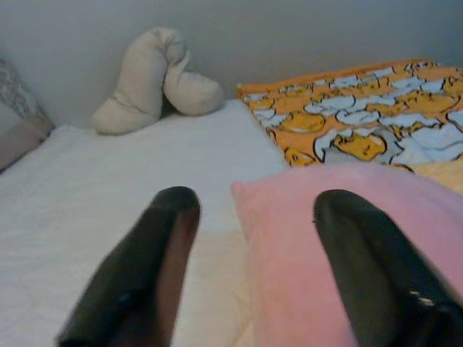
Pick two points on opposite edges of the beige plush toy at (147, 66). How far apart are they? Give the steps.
Actual size ~ 29.0 cm
Edges: (140, 37), (159, 116)
Size in the image = sqrt((159 - 140)**2 + (116 - 37)**2) = 81 px
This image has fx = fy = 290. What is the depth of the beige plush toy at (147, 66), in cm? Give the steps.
Depth = focal length * actual size / size in the image = 290 * 29.0 / 81 = 103.8 cm
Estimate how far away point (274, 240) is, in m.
0.262
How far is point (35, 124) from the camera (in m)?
1.178
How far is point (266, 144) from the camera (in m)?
0.774
